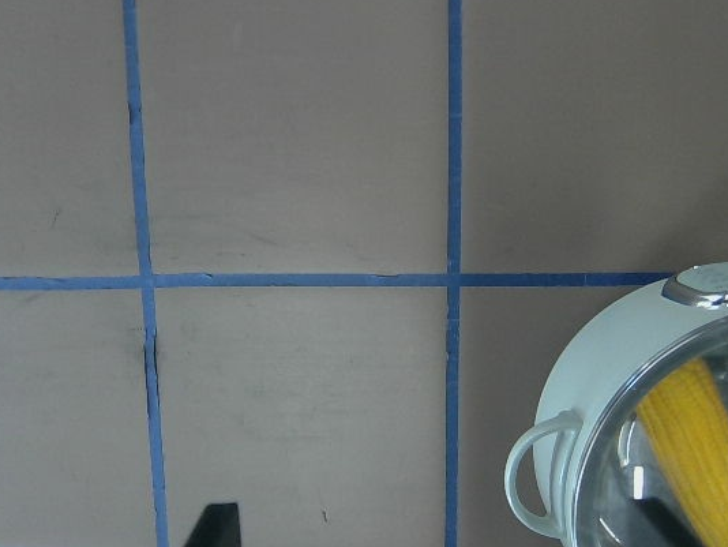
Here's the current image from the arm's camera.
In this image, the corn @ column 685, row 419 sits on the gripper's right.
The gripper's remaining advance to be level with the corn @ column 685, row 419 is 0.218 meters.
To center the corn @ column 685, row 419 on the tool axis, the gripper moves 0.173 meters right and 0.045 meters down.
